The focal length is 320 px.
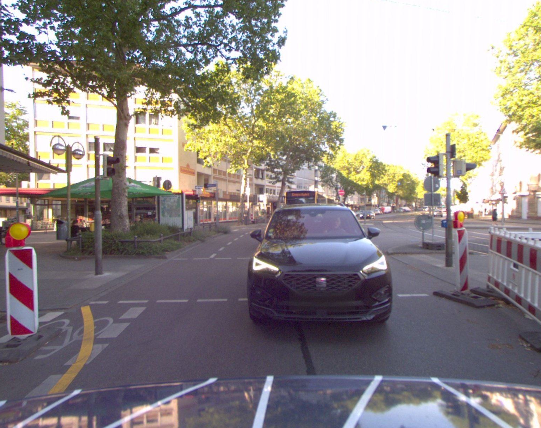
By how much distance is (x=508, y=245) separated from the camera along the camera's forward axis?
17.7ft

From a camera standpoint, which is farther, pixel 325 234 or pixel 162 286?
pixel 162 286

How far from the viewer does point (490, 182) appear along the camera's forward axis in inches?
3027

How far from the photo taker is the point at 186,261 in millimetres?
10566

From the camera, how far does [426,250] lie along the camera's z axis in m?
11.3

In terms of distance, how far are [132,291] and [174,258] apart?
4.12 meters

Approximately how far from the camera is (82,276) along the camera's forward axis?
8.34 metres

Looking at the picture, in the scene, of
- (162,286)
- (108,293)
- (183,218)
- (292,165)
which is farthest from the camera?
(292,165)

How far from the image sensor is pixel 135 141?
31.2 m

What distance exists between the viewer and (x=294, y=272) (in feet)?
12.4

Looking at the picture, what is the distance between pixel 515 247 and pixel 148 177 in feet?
102

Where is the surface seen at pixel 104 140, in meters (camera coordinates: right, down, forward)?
(-15.75, -6.88, 30.27)

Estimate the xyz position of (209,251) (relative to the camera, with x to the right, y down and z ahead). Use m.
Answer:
(-2.47, 1.49, 12.82)

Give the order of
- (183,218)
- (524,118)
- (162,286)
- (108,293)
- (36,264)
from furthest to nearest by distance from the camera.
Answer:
(524,118), (183,218), (36,264), (162,286), (108,293)

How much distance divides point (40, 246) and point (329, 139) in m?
34.9

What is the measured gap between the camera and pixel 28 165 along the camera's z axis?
13.0 meters

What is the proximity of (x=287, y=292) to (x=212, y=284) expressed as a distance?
4.17 meters

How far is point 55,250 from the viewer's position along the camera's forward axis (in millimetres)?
13498

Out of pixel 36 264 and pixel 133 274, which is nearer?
pixel 133 274

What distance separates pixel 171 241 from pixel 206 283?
6514 mm

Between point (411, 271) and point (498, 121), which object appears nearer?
point (411, 271)

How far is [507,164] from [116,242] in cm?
6287

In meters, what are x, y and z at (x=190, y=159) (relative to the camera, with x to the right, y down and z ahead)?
(-8.80, -5.91, 35.26)
